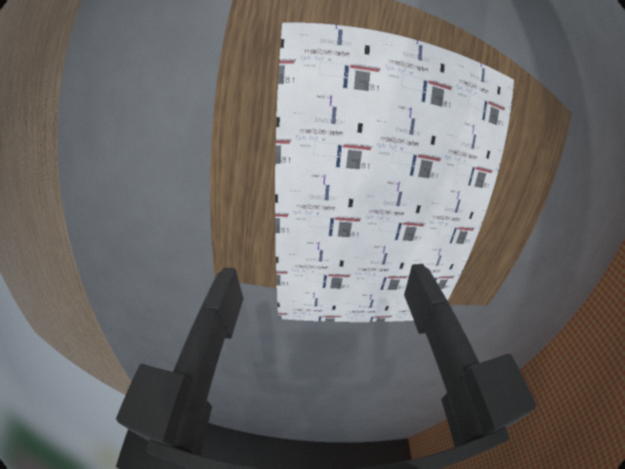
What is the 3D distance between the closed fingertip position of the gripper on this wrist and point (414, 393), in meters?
0.48

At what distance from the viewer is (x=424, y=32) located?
0.12 meters

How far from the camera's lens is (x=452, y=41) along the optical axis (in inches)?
4.94

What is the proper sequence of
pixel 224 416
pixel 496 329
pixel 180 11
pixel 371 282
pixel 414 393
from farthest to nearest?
pixel 224 416 > pixel 414 393 > pixel 496 329 > pixel 371 282 > pixel 180 11

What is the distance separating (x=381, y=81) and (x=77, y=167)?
13.01 inches

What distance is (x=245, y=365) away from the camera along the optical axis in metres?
0.34

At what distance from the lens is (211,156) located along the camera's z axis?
180 millimetres

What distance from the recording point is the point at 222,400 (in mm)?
442

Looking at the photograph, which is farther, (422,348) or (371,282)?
(422,348)

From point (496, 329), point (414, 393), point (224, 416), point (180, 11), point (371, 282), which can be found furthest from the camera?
point (224, 416)

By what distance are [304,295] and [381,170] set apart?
15.2 centimetres

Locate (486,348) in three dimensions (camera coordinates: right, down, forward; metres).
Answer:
(0.338, 0.220, 0.340)

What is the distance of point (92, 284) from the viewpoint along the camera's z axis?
26.8 centimetres

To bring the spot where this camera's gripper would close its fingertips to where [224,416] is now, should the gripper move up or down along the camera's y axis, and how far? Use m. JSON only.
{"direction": "down", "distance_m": 0.503}

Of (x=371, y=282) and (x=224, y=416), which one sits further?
(x=224, y=416)

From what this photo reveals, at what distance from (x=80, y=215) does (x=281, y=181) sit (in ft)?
0.91

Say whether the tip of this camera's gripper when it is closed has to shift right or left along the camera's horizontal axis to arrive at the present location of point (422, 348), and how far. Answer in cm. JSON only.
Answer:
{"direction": "right", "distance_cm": 16.4}

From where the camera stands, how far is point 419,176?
18.7 centimetres

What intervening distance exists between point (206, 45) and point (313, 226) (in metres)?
0.18

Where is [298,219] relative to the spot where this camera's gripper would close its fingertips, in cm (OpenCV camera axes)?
(-1.9, -4.3, 7.0)

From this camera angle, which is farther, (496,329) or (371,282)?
(496,329)

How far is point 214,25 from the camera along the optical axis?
125 mm

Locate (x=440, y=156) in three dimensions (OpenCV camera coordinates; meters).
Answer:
(0.110, -0.066, 0.177)

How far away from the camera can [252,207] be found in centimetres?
20.3

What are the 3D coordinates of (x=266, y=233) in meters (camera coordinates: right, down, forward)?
(-0.042, -0.001, 0.216)

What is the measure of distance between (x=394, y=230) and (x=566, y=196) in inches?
10.62

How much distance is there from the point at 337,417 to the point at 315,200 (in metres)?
0.57
